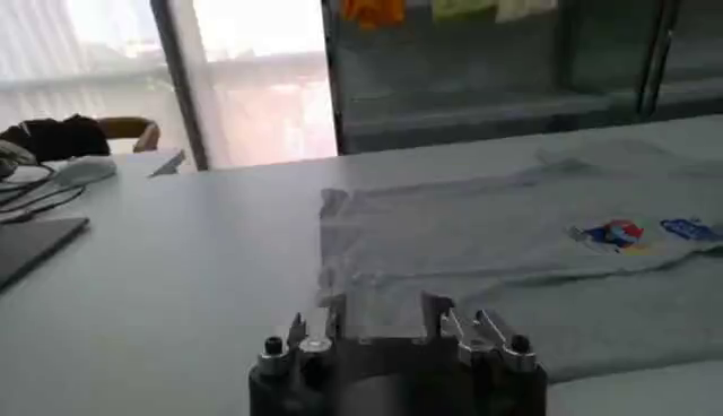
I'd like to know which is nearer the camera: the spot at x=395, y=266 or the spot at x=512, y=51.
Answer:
spot at x=395, y=266
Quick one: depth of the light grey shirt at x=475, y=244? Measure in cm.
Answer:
37.7
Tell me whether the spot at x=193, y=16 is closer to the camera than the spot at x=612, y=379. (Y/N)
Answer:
N
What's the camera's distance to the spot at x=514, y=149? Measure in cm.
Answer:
64.0
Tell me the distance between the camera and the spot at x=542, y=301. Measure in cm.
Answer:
29.4
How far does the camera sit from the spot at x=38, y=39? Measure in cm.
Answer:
162.8
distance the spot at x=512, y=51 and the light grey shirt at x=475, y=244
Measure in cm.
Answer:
141.3
